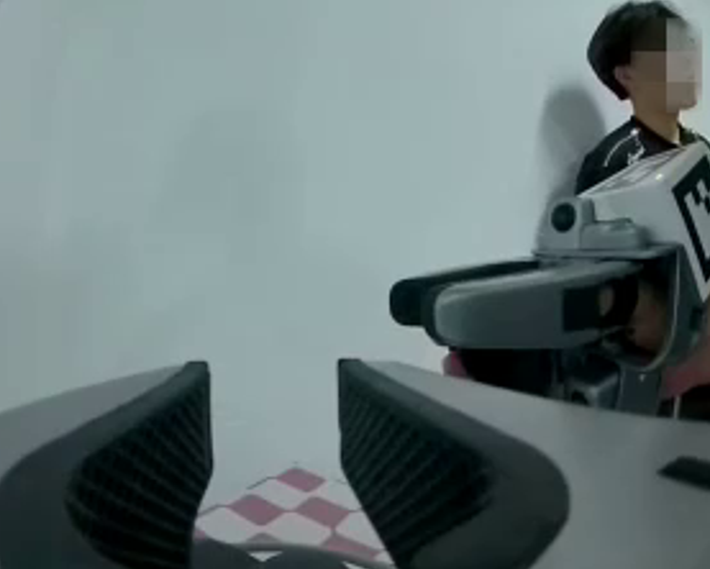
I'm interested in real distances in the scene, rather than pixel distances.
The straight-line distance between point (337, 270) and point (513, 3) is 0.881 m.
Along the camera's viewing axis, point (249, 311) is 0.774 m out.
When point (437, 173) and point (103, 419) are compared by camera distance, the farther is point (437, 173).
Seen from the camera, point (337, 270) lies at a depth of 0.811 m.
